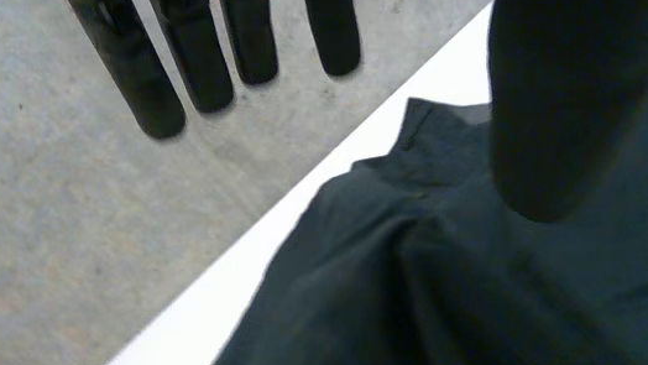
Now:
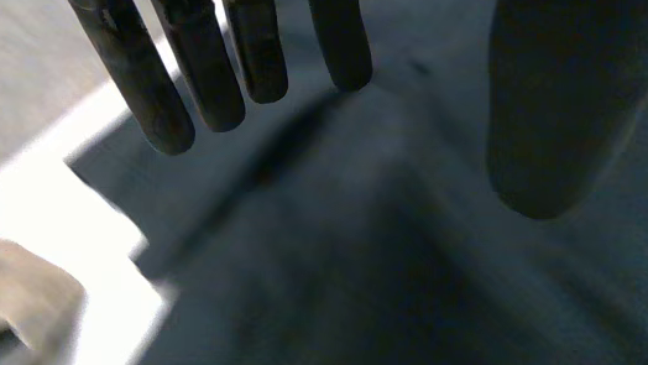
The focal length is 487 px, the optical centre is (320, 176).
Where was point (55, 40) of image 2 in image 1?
[173, 217]
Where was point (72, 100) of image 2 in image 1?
[188, 275]
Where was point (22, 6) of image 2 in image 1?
[145, 189]
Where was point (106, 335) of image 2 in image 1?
out of view
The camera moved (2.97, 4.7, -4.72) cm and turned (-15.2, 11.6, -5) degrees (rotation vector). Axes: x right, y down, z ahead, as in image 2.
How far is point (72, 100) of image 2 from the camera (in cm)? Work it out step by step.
Same point in image 1: (188, 275)
Lens distortion: small
With the camera's turn undone = (188, 275) rotated by (15.2, -11.6, 5) degrees = (74, 130)
Disparity in y = 130 - 100 = 30 px
Pixels from centre = 130 - 176 = -46 px
Depth = (focal length * move down - pixels from centre * move ahead) / disparity = (487 * 4.7 - (-46) * (-4.72)) / 30 = (2288.9 - 217.12) / 30 = 2071.78 / 30 = 69.1 cm
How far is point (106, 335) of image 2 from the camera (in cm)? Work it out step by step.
Same point in image 1: out of view, so can't triangulate
Depth ≈ 29.6 cm
